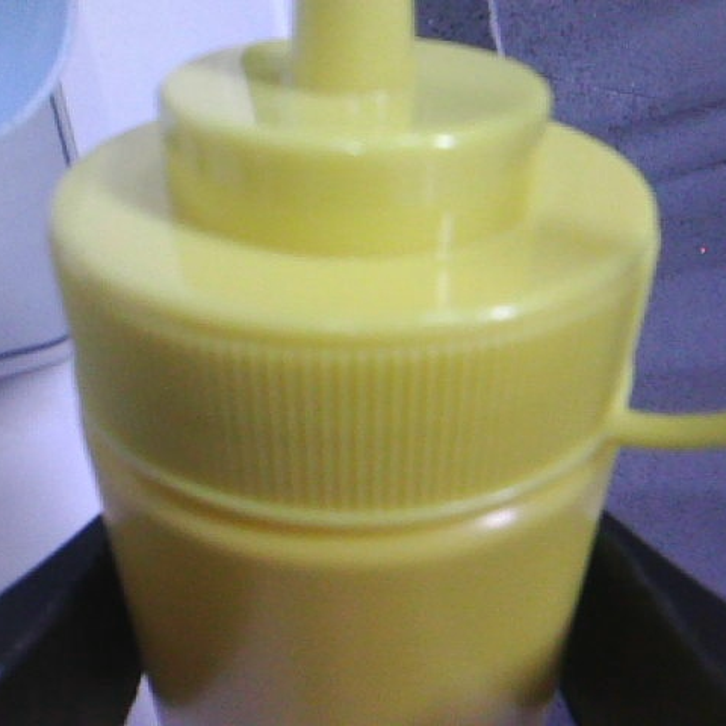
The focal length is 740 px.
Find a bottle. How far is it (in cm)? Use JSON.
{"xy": [356, 283], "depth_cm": 5.6}
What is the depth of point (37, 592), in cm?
8.1
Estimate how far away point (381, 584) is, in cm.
6.3
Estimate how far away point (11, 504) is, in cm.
22.9
